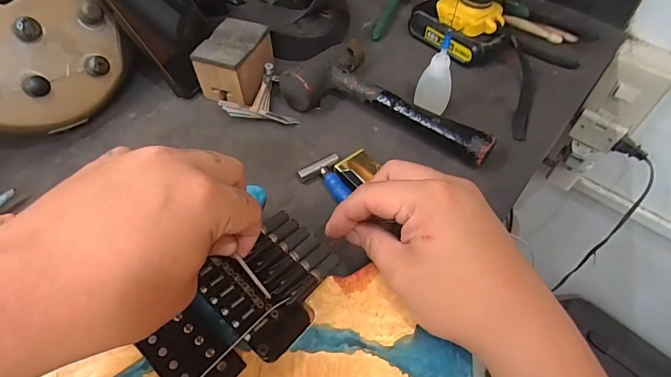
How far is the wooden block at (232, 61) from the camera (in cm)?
41.6
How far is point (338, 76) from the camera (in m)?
0.383
